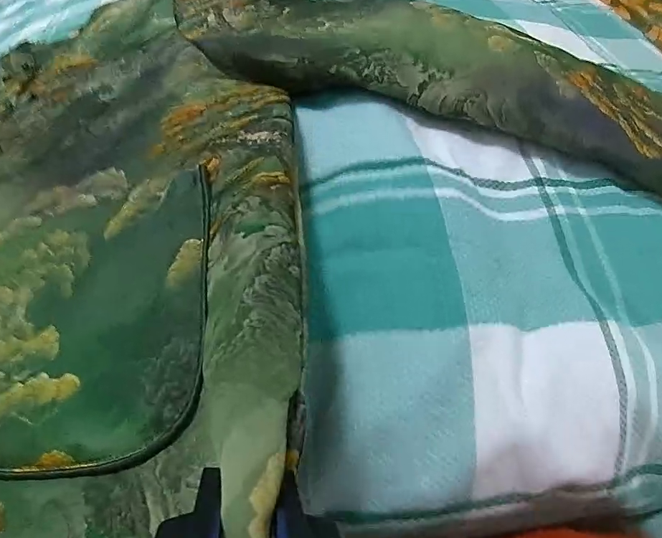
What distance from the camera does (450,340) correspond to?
7.20 inches

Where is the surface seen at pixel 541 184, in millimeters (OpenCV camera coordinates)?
(131, -57, 249)

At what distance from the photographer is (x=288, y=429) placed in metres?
0.114

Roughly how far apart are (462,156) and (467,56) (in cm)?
8.0

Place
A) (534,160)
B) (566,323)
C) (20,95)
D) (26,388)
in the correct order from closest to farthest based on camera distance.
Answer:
(26,388), (566,323), (534,160), (20,95)

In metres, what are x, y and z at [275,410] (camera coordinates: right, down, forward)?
(-0.015, 0.040, 0.119)

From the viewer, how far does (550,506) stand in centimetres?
15.8

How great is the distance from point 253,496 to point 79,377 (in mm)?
100

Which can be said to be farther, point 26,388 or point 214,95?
point 214,95

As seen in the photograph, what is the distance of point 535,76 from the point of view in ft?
0.847

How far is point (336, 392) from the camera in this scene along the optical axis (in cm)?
17.3

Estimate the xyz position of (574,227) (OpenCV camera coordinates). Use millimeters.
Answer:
(142, -30, 229)

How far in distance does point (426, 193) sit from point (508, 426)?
0.124 meters

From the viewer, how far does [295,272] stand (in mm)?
166

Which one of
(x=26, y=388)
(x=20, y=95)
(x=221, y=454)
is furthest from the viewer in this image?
(x=20, y=95)

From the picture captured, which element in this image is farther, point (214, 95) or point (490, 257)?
point (214, 95)

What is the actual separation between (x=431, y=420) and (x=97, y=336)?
0.141 metres

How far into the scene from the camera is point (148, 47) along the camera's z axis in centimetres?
34.1

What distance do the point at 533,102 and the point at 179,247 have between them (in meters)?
0.230

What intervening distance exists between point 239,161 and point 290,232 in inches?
2.39

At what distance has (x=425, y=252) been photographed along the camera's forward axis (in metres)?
0.209

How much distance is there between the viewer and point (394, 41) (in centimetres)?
28.3

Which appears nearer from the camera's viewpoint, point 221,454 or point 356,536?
point 221,454
